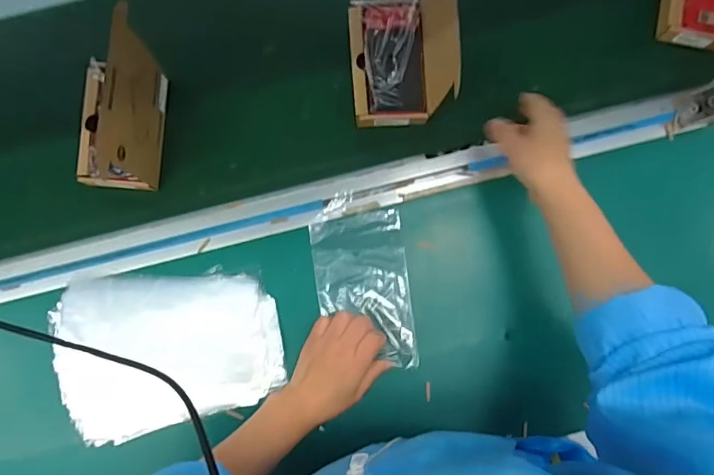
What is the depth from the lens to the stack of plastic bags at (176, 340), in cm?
51.4
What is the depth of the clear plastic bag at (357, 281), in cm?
52.9
